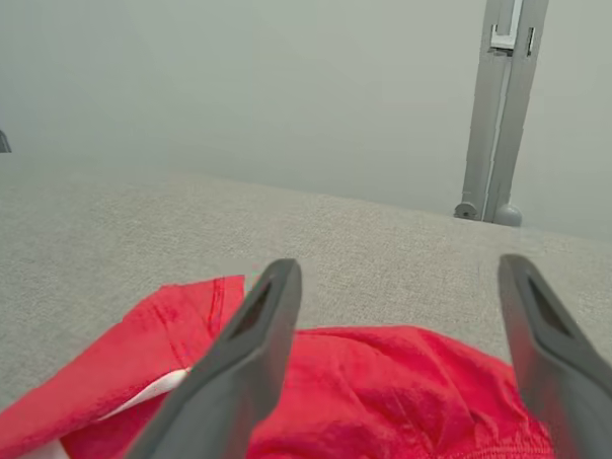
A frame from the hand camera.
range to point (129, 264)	42cm
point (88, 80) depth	97cm
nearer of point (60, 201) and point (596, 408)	point (596, 408)
